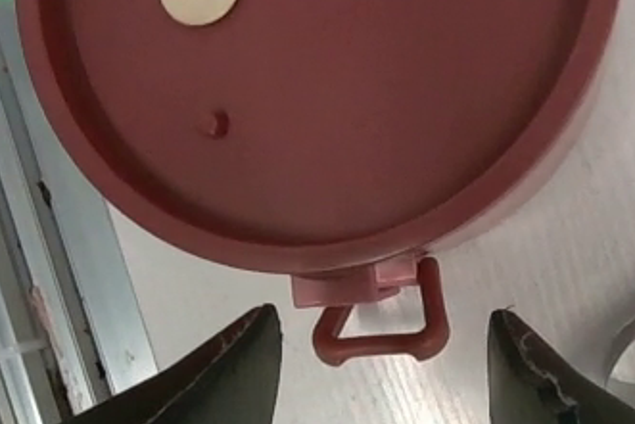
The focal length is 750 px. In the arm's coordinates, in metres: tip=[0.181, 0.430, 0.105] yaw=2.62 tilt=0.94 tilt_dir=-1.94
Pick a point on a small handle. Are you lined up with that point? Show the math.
Small handle: pixel (426, 342)
Spot straight below the gripper: (435, 312)
Gap right in the image ≈ -0.002 m
Gap up in the image ≈ -0.008 m
Image right, in the arm's axes = (cos(yaw), sin(yaw)) = (cos(2.62), sin(2.62)) = (-0.867, 0.498)
Image up, in the arm's axes = (-sin(yaw), cos(yaw)) = (-0.498, -0.867)
Move = gap right · image right + gap up · image up = -0.002 · (-0.867, 0.498) + (-0.008) · (-0.498, -0.867) = (0.006, 0.006) m
Goal = tip + move = (0.181, 0.430) + (0.006, 0.006) = (0.187, 0.436) m
Distance to move = √(0.006² + 0.006²) = 0.008 m
Lined up (within 0.02 m)? 0.008 < 0.02, so yes
